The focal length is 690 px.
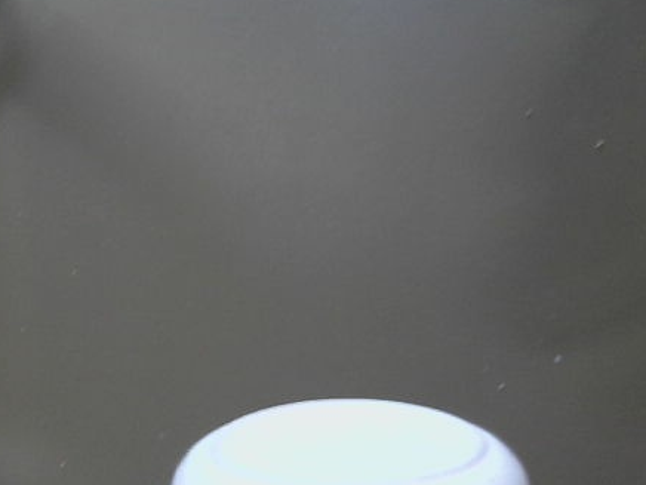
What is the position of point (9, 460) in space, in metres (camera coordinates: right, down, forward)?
(-0.198, 0.138, 0.425)

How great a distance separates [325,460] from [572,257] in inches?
10.12

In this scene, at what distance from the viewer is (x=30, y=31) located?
0.496 meters

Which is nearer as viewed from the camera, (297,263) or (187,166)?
(297,263)

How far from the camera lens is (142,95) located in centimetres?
44.4

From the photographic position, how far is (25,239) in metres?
0.457

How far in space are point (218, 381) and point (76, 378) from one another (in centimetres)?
10.1

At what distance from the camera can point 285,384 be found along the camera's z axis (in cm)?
36.7

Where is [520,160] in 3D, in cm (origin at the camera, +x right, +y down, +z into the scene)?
(9.7, -4.0, 34.6)

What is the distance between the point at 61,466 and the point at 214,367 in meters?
0.120

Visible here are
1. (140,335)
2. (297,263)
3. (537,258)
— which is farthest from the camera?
(140,335)

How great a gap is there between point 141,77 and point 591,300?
0.996ft

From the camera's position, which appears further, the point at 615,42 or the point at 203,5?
the point at 203,5

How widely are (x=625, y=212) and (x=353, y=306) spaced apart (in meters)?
0.138

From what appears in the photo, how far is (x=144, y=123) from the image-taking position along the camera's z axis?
1.439 feet

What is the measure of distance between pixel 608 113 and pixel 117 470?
1.069 ft

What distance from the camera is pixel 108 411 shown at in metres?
0.405

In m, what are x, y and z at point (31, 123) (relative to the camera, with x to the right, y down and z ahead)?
(-0.204, -0.083, 0.477)

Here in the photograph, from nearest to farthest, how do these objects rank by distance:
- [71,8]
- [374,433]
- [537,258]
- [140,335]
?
[374,433] → [537,258] → [140,335] → [71,8]

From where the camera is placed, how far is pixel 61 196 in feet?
1.486

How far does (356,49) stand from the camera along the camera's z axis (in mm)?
393

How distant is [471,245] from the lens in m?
0.346
